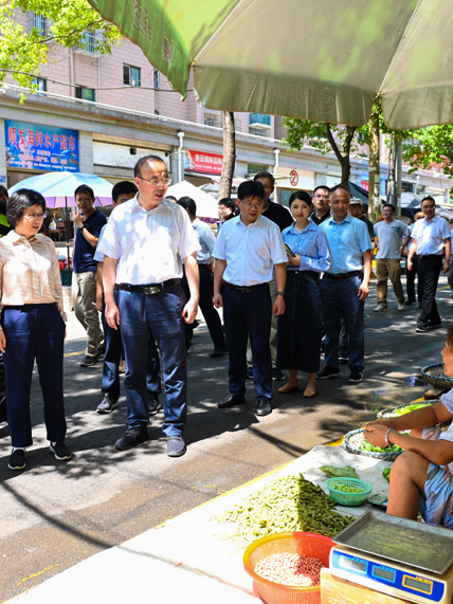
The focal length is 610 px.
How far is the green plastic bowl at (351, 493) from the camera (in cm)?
366.8
